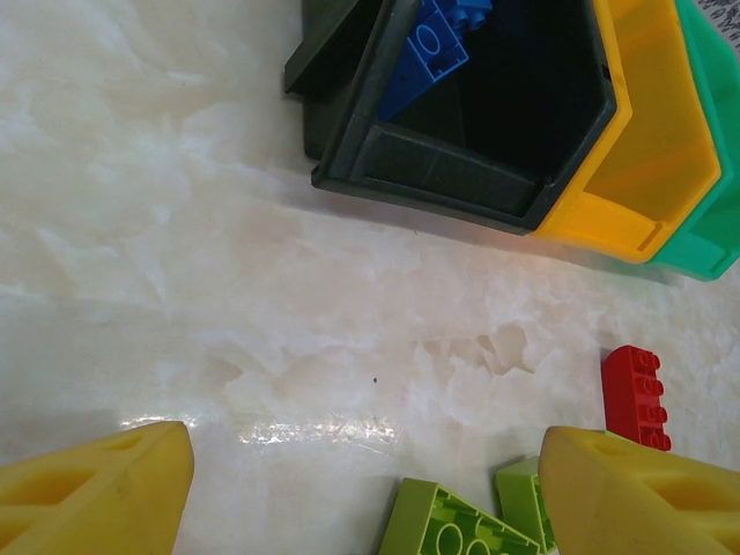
Moving the green lego at <433, 523> horizontally to reach the red lego at <630, 384>: right or left? Answer: right
Up or down in the image: which way must the red lego at <630, 384> move to reach the black bin at <525, 145>? Answer: up
Is the green lego at <433, 523> down or up from the red lego at <630, 384> as it appears in the image? Answer: down
is the red lego at <630, 384> closer to the camera than the green lego at <433, 523> or farther? one word please Answer: farther
Looking at this photo, which direction (right or left) should the gripper shift to avoid the black bin at <525, 145>? Answer: left
So if the arm pushes the gripper 8.9 centimetres forward, do the fingertips end up past the black bin at <525, 145> or not? Answer: no
